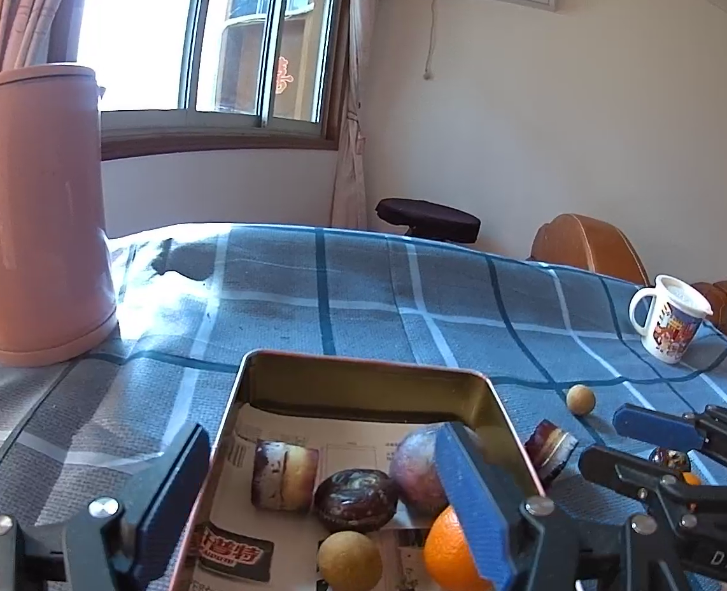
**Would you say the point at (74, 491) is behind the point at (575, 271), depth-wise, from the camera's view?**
No.

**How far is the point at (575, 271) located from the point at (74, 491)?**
595 mm.

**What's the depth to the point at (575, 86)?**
1961 mm.

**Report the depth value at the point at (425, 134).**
2424 mm.

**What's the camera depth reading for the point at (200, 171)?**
1318 mm.

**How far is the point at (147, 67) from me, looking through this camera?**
1016 mm.

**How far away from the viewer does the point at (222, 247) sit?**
382 mm.

